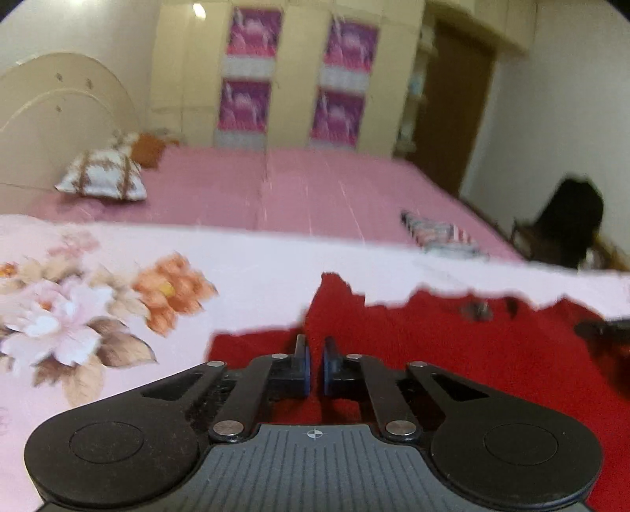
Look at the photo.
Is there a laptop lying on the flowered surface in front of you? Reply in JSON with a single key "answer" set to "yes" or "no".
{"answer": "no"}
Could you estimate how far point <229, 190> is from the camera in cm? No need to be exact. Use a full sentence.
Relative to the camera, point <229, 190> sits at a depth of 116cm.
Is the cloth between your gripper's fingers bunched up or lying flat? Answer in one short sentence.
The cloth is bunched up between the fingers.
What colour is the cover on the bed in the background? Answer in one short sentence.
The bed cover is pink.
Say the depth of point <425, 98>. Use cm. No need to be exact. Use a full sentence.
The camera sees point <425, 98> at a depth of 237cm.
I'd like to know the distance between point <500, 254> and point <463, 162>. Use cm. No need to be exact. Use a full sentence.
Between point <500, 254> and point <463, 162>, the distance is 234cm.
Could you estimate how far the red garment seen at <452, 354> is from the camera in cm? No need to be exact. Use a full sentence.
From the lens, the red garment seen at <452, 354> is about 18cm away.
